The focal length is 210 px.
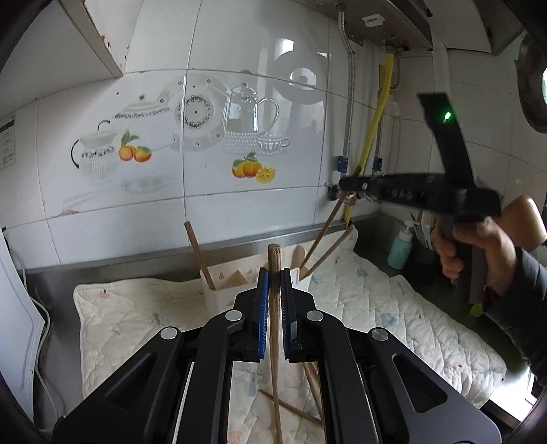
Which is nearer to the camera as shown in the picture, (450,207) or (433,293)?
(450,207)

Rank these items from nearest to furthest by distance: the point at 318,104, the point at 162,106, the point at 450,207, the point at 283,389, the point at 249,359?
the point at 249,359, the point at 450,207, the point at 283,389, the point at 162,106, the point at 318,104

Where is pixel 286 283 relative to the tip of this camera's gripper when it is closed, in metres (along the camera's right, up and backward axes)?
(0.006, 0.002, 0.024)

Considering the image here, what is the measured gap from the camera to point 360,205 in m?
0.647

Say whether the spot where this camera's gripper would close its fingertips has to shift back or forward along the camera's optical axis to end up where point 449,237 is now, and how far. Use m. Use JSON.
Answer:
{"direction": "forward", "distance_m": 0.022}

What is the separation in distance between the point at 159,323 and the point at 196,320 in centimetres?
7.8

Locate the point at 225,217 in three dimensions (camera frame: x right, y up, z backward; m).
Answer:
(-0.108, 0.008, -0.444)

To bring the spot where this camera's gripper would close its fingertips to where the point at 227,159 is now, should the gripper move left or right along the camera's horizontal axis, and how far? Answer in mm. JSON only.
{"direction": "left", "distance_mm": 96}

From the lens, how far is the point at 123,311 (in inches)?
12.94

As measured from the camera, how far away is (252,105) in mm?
378

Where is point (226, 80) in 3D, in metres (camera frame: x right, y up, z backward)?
(-0.094, 0.270, -0.332)

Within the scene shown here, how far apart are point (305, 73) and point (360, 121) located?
0.225 meters

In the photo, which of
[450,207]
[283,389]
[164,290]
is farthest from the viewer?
[164,290]

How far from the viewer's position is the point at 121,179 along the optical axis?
30.5 centimetres

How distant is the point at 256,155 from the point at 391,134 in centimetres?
51.7

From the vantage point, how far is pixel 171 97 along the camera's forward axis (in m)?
0.296

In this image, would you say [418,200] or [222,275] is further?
[222,275]

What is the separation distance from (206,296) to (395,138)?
0.736 metres

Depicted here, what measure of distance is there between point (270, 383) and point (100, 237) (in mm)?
413

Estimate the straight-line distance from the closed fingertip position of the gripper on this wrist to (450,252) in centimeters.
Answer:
17.0

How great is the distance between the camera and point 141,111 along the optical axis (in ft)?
0.914

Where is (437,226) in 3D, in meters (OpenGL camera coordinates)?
(0.161, -0.006, -0.164)

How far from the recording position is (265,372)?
280 mm

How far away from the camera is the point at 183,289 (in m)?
0.400

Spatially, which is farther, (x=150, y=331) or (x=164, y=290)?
(x=164, y=290)

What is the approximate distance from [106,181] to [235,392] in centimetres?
41.8

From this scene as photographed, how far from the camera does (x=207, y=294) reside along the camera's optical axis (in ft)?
0.932
